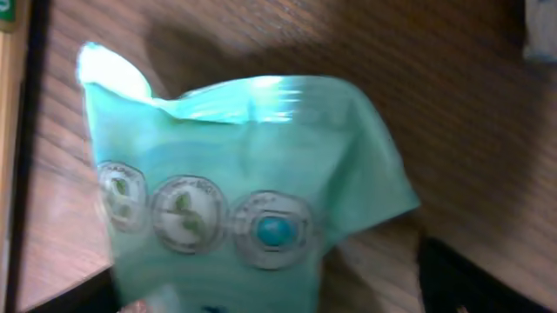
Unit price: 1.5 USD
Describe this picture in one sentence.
A crumpled teal packet with three round emblems on it lies on a dark brown wood-like surface, with blurry dark shapes at the bottom edge.

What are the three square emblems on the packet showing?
The emblems are round, not square, and two show something green while one shows something blue.

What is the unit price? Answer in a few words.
1.5 USD

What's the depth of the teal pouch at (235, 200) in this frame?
61 millimeters

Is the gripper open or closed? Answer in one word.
Open

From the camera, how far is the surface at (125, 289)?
63 millimeters

